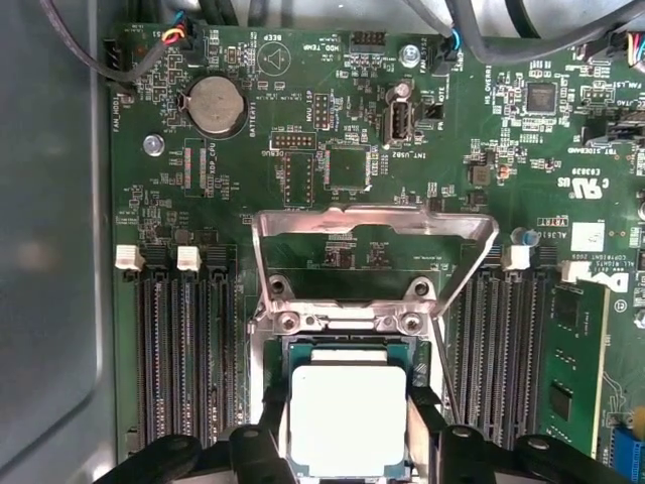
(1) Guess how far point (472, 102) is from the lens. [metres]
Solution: around 0.153 metres
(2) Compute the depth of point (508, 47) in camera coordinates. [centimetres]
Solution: around 14.6 centimetres
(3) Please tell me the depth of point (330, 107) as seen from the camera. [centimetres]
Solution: around 15.1 centimetres
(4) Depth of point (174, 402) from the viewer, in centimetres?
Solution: around 15.6 centimetres
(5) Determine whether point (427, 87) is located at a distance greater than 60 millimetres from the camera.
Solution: yep
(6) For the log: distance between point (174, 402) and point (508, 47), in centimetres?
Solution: around 18.5 centimetres
